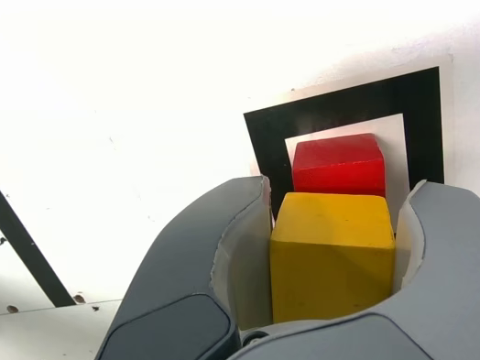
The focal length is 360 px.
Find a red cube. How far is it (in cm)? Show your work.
Pixel: (343, 164)
Edge pixels: (293, 165), (384, 165)
Size in pixels = 384 − 293 = 91 px
Physical size ≈ 4.0 cm
Depth = focal length × physical size ÷ size in pixels = 360 × 4.0 ÷ 91 = 15.8 cm
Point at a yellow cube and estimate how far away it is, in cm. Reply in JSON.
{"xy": [320, 251], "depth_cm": 11.4}
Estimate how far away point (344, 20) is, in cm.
16.3
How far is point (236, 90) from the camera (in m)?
0.183
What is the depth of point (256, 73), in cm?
17.8
